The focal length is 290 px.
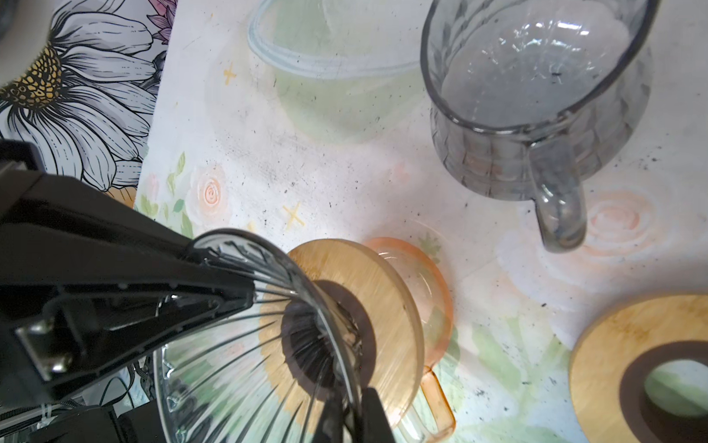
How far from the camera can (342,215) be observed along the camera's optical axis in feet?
0.87

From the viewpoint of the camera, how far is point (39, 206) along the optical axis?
0.326 ft

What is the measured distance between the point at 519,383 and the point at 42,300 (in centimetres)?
24.1

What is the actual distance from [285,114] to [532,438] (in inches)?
12.74

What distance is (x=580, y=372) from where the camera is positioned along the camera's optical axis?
15.3cm

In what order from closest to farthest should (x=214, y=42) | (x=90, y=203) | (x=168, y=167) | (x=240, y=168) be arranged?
1. (x=90, y=203)
2. (x=240, y=168)
3. (x=214, y=42)
4. (x=168, y=167)

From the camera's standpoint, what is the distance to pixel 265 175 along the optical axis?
0.32m

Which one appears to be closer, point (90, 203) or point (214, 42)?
point (90, 203)

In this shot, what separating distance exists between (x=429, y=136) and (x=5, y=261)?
0.23 m

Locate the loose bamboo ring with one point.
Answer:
[606,345]

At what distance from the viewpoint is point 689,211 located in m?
0.15

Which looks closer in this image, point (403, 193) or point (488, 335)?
point (488, 335)

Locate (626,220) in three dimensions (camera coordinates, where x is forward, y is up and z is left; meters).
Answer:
(0.167, 0.000, -0.155)

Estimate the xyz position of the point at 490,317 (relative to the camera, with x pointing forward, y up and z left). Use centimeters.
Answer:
(20.0, -6.3, -9.5)

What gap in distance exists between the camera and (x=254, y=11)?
1.086 ft

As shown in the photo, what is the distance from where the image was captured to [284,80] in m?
0.31

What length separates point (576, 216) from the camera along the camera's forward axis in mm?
115

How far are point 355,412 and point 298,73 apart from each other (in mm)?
292
